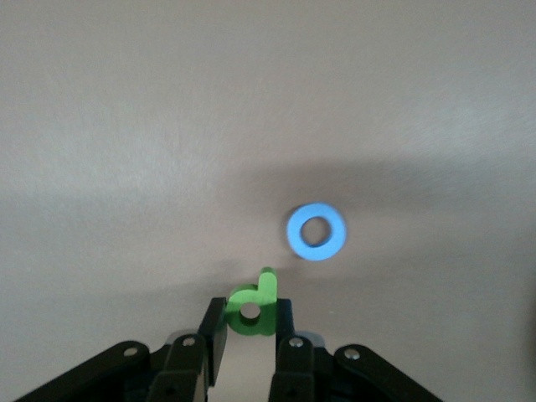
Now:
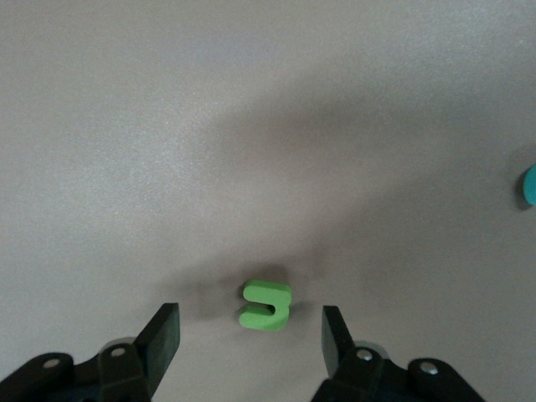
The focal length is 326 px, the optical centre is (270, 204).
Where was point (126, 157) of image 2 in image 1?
[20, 286]
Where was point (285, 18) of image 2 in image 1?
[172, 236]
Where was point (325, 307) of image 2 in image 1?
on the gripper
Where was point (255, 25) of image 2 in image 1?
[149, 232]
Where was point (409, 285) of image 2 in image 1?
out of view
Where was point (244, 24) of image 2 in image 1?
[141, 228]
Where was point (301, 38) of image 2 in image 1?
[179, 253]
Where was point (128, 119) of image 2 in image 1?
[32, 260]
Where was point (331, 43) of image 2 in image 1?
[200, 264]
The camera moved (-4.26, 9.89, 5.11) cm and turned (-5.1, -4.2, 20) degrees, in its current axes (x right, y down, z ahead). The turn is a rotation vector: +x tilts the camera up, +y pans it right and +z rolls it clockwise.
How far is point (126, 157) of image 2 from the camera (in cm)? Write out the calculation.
Same point in image 1: (20, 286)
Lens distortion: small
Without the rotation = (20, 286) rotated by (5.1, 4.2, -20) degrees = (96, 323)
Disparity in y = 323 - 157 = 166 px
Pixels from centre = 323 - 204 = 119 px
Depth = (focal length * move down - pixels from centre * move ahead) / disparity = (326 * 9.89 - 119 * 5.11) / 166 = (3224.14 - 608.09) / 166 = 2616.05 / 166 = 15.8 cm
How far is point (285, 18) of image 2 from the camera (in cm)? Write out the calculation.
Same point in image 1: (172, 236)
Lens distortion: small
Without the rotation = (172, 236) rotated by (5.1, 4.2, -20) degrees = (209, 234)
Disparity in y = 234 - 18 = 216 px
Pixels from centre = 234 - 204 = 30 px
Depth = (focal length * move down - pixels from centre * move ahead) / disparity = (326 * 9.89 - 30 * 5.11) / 216 = (3224.14 - 153.3) / 216 = 3070.84 / 216 = 14.2 cm
